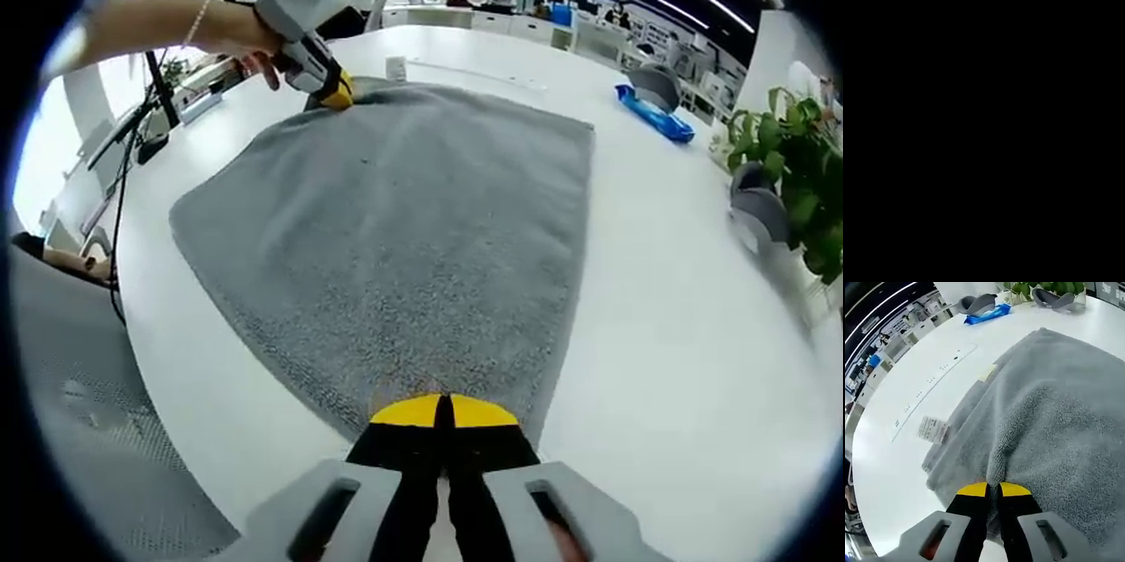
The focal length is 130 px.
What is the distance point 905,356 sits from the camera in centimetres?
54.9

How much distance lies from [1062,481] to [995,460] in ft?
0.221

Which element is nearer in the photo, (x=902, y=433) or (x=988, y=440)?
(x=988, y=440)

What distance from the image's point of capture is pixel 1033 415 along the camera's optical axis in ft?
0.408

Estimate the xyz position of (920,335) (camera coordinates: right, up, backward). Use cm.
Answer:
(-121.5, 155.3, -169.8)

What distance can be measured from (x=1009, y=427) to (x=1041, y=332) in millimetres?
211

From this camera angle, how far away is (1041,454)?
0.109 m

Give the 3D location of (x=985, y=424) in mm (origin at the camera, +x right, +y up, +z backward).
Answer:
(1, -3, -139)

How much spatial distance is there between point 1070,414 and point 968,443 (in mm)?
114

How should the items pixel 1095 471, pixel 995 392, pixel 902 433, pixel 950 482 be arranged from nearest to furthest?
pixel 1095 471, pixel 950 482, pixel 995 392, pixel 902 433

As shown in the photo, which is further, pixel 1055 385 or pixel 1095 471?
pixel 1055 385

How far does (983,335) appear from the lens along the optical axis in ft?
0.935

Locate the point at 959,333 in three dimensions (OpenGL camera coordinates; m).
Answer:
(-0.100, 0.312, -0.364)

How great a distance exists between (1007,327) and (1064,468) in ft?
1.133

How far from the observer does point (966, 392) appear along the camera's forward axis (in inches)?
7.84

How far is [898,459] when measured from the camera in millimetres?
200

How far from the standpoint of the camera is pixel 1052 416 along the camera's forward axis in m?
0.118

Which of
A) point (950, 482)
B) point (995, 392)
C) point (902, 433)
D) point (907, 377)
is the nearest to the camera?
point (950, 482)

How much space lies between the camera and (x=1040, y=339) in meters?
0.173

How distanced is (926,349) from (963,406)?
1.383 feet

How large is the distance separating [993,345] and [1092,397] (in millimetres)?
220

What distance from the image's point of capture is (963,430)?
148 millimetres

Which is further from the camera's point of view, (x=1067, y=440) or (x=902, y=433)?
(x=902, y=433)
